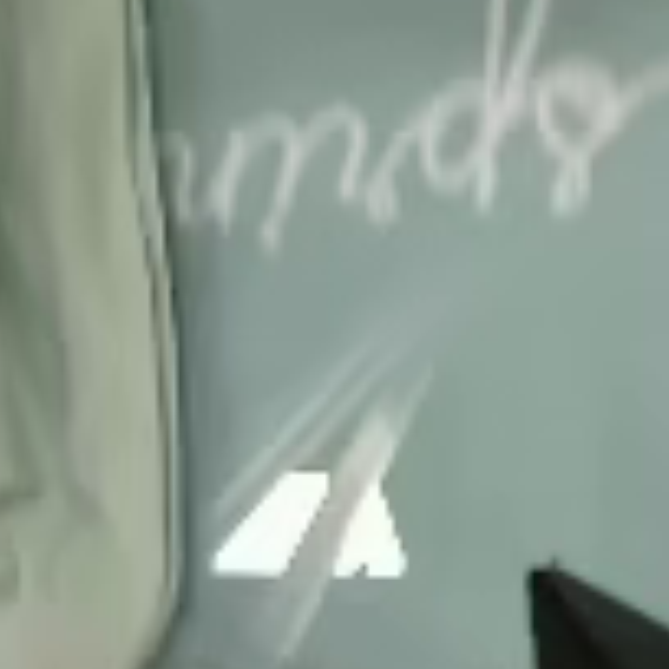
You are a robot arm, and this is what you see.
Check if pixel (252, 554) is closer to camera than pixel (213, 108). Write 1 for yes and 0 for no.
0

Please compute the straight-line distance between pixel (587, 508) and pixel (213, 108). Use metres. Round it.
Pixel (213, 108) lies at a distance from pixel (587, 508) of about 0.09 meters.

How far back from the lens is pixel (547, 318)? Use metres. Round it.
The distance between the lens and pixel (547, 318) is 0.23 meters.

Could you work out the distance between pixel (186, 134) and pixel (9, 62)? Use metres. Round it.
Measured in 3D, the distance from pixel (186, 134) to pixel (9, 62) is 0.03 meters.

